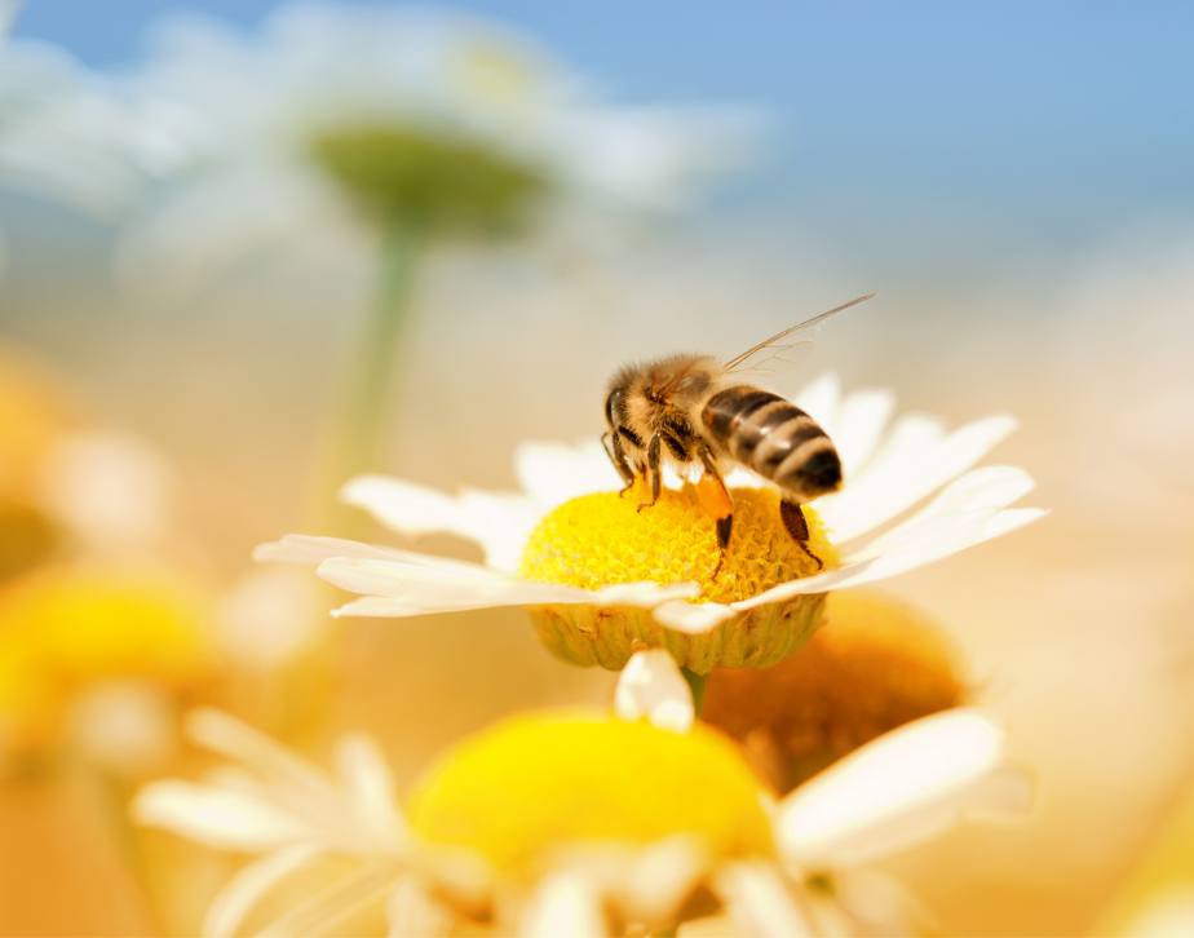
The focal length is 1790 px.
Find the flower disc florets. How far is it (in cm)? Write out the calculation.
Pixel: (589, 791)
Endpoints: (414, 796), (760, 791)
Size in pixels = √((760 - 414)² + (796 - 791)²) = 346 px
Physical size ≈ 1.4 cm
Depth = focal length · physical size / size in pixels = 1790 · 1.4 / 346 = 7.2 cm
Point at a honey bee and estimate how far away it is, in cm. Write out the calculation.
Pixel: (724, 428)
Endpoints: (605, 405), (837, 456)
Size in pixels = √((837 - 605)² + (456 - 405)²) = 238 px
Physical size ≈ 1.5 cm
Depth = focal length · physical size / size in pixels = 1790 · 1.5 / 238 = 11.3 cm
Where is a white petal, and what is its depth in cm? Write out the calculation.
Pixel: (477, 589)
Endpoints: (317, 571), (691, 594)
Size in pixels = √((691 - 317)² + (594 - 571)²) = 375 px
Physical size ≈ 1.9 cm
Depth = focal length · physical size / size in pixels = 1790 · 1.9 / 375 = 9.1 cm
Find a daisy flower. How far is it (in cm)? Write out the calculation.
Pixel: (675, 551)
Endpoints: (261, 557), (1036, 512)
Size in pixels = √((1036 - 261)² + (557 - 512)²) = 776 px
Physical size ≈ 4.1 cm
Depth = focal length · physical size / size in pixels = 1790 · 4.1 / 776 = 9.5 cm
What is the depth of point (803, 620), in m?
0.092
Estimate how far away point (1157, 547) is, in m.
0.151
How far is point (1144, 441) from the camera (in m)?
0.161
